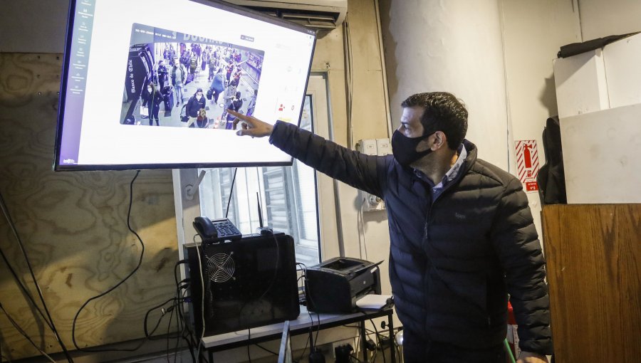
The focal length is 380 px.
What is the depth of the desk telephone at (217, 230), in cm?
163.9
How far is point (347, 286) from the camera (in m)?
1.809
